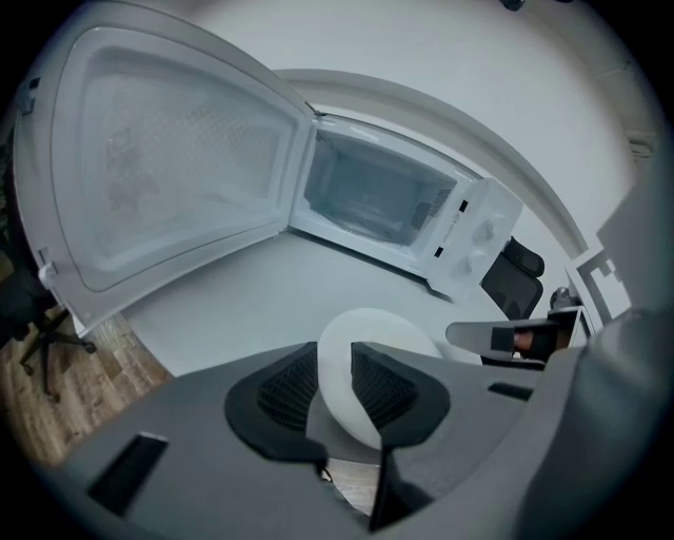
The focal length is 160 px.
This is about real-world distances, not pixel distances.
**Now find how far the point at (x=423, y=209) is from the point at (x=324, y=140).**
11.7 inches

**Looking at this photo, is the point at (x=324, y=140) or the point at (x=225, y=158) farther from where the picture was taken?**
the point at (x=324, y=140)

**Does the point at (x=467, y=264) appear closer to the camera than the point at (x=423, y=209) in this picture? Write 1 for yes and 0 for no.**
1

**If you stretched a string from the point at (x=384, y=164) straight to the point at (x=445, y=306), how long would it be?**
17.2 inches

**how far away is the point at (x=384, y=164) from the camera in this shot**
17.1 inches

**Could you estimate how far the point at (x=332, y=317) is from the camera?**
7.1 inches

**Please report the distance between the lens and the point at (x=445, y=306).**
11.5 inches

